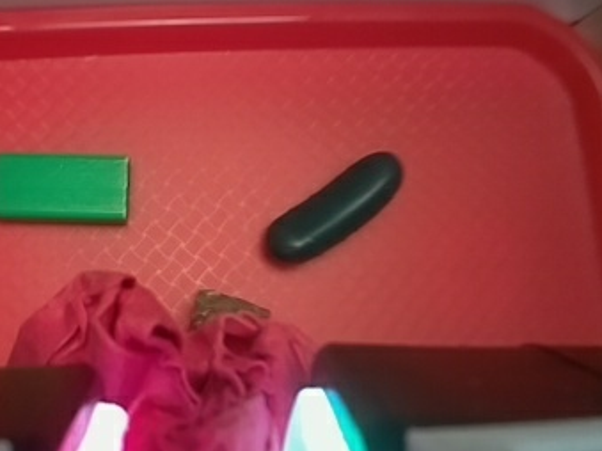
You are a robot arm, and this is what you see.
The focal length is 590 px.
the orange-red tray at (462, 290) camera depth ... 12.0 in
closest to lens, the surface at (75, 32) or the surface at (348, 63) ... the surface at (75, 32)
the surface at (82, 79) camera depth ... 10.7 in
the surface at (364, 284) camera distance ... 11.5 in
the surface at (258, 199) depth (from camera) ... 11.2 in
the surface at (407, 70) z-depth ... 12.4 in
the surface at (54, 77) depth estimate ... 10.5 in
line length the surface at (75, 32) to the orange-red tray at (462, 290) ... 8.9 in
